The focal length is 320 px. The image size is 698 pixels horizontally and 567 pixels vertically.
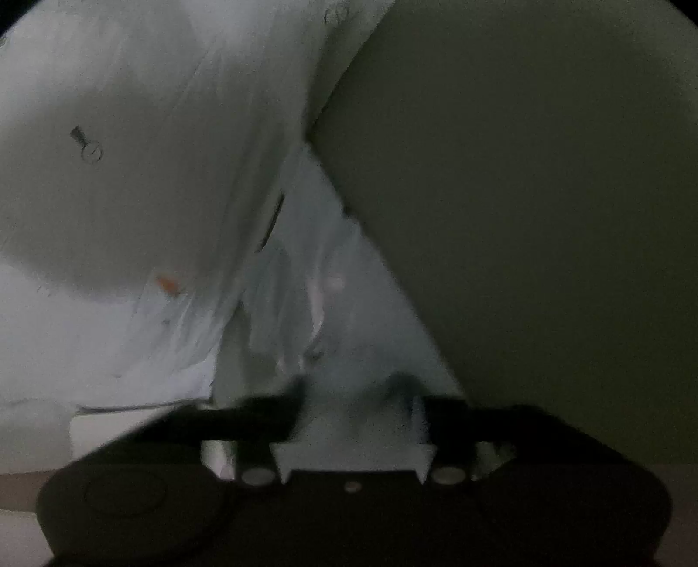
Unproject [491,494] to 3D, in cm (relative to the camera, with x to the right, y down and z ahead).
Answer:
(2.5, 3.5, 4.8)

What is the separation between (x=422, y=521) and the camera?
0.144 ft

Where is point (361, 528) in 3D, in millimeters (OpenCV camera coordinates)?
(1, 36, 43)

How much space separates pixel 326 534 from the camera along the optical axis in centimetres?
4.1

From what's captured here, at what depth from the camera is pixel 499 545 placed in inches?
1.39

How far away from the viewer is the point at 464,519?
43mm

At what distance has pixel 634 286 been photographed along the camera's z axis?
0.408ft

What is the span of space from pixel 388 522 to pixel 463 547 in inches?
0.52

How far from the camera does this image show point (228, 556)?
34 millimetres

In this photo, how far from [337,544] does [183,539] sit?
24 millimetres

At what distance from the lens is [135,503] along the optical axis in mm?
39

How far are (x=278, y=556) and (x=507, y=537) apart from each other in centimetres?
3.5

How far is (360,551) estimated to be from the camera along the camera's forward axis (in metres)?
0.04

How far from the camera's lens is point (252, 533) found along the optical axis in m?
0.04

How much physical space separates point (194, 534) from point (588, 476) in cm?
7.3

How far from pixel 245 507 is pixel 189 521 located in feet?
0.04

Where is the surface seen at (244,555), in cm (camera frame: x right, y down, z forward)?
(-1.7, 3.8, 3.6)
